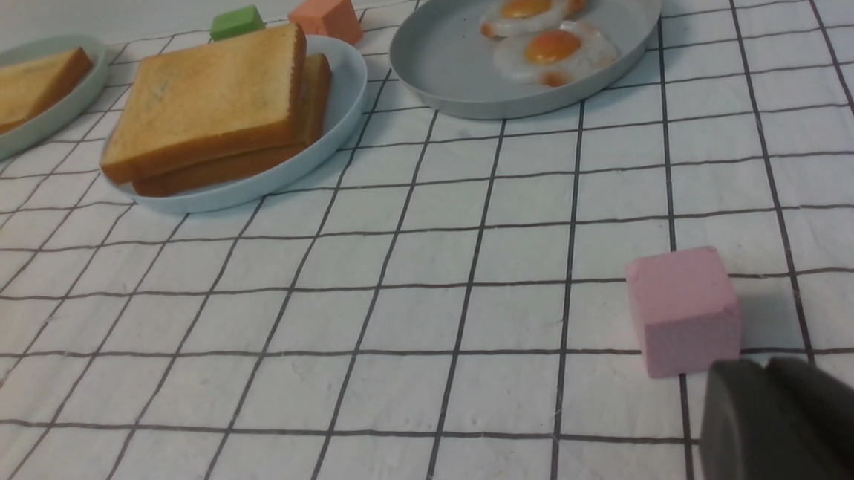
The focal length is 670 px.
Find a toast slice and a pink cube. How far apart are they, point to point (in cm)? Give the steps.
Toast slice: pixel (212, 110), depth ≈ 42.0 cm
Pink cube: pixel (685, 303), depth ≈ 25.0 cm
Offset in the image plane ≈ 26.6 cm
Depth offset = 42.0 - 25.0 = 17.0 cm
Total distance = sqrt(offset in the image plane^2 + depth offset^2) = sqrt(26.6^2 + 17.0^2) = 31.6 cm
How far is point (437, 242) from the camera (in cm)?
35.5
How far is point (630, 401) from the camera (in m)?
0.27
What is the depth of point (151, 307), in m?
0.36
